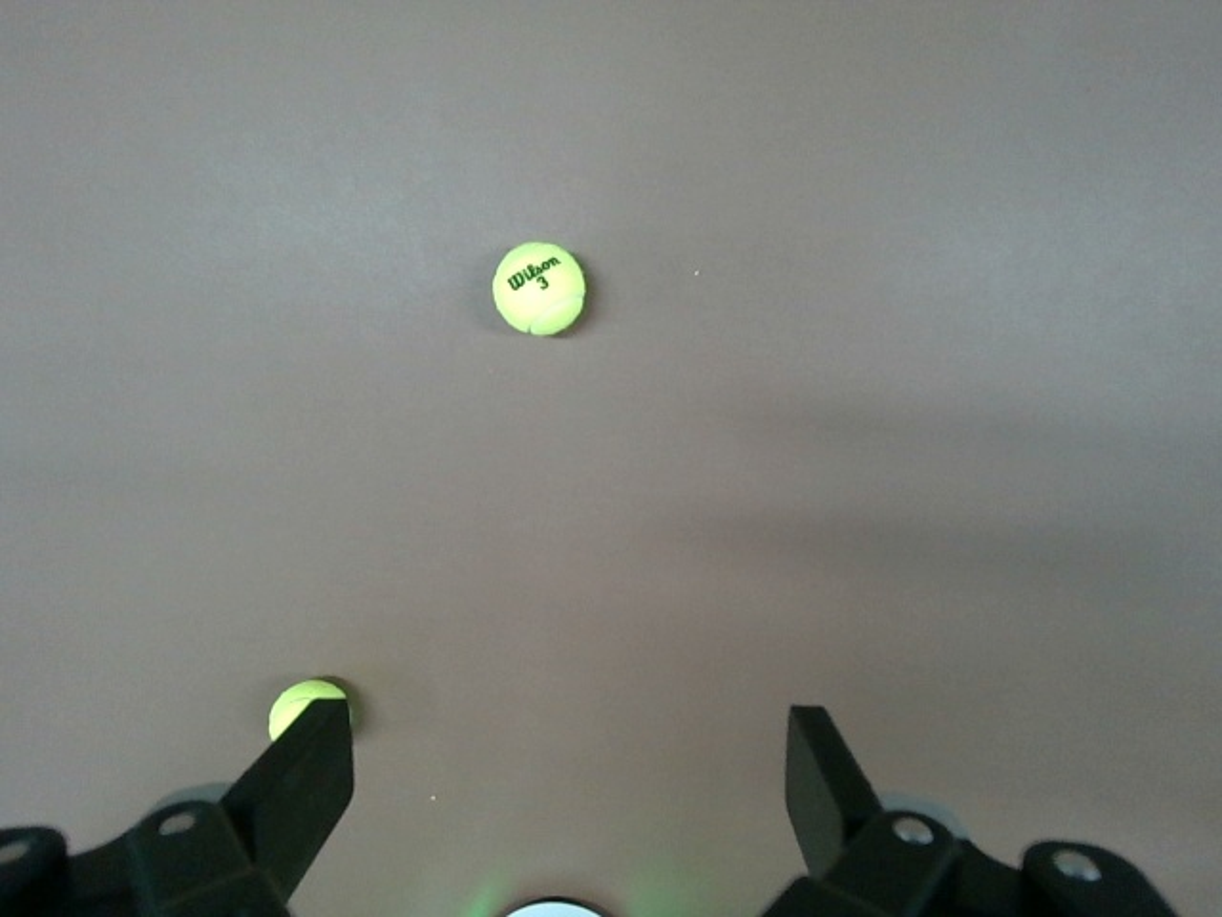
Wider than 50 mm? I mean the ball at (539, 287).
Yep
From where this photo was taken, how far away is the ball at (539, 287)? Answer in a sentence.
It's about 541 mm away.
